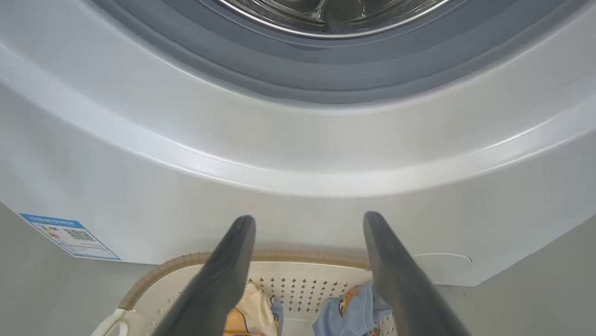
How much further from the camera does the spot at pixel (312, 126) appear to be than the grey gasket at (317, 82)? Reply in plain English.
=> The spot at pixel (312, 126) sits deeper in the scene than the grey gasket at (317, 82), by 2.7 centimeters.
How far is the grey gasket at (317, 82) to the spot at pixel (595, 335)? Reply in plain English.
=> The distance of the grey gasket at (317, 82) from the spot at pixel (595, 335) is about 57.4 centimeters.
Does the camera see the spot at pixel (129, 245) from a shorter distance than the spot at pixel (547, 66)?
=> no
